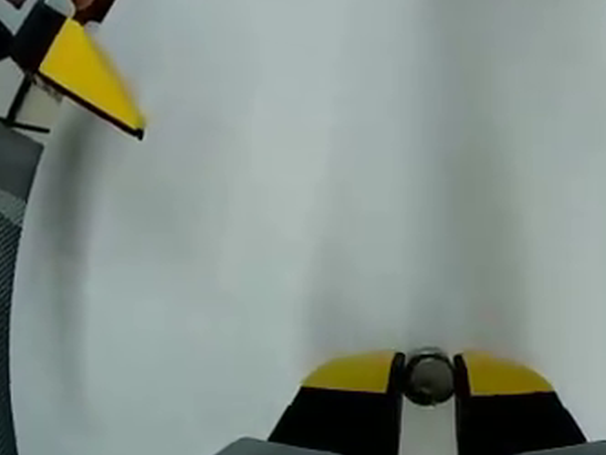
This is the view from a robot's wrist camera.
Input: I'm checking: the spot at (249, 31) further than 5.7 inches from the camera?
Output: Yes.
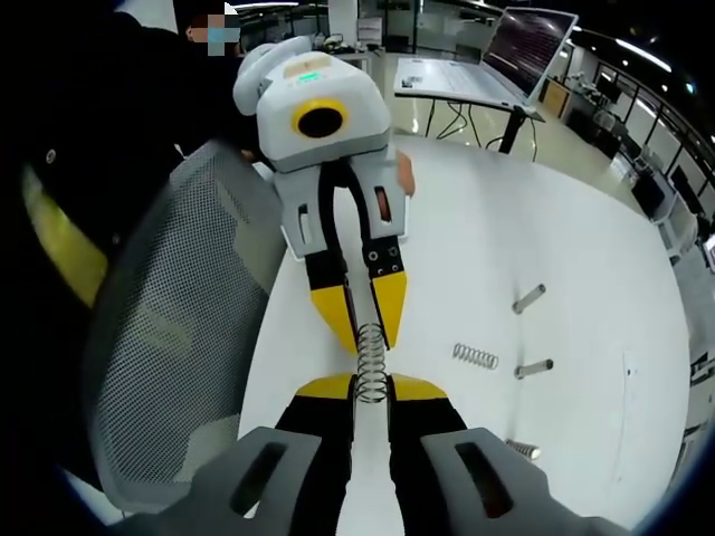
Input: I'm checking: the spot at (291, 354) further than 22 inches from the camera?
Output: No.
